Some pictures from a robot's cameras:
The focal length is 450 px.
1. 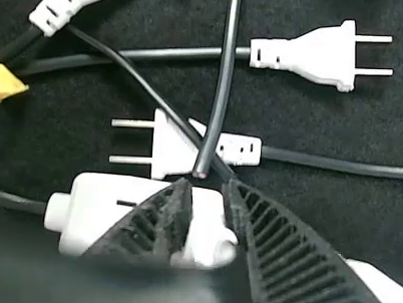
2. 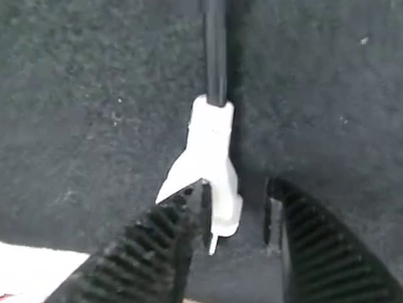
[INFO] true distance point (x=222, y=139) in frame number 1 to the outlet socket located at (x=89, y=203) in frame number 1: 5.0 centimetres
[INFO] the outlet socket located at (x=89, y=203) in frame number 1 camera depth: 15.3 centimetres
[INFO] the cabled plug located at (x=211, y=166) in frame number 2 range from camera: 12.8 centimetres
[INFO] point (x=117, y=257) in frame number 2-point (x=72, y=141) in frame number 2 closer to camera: point (x=117, y=257) in frame number 2
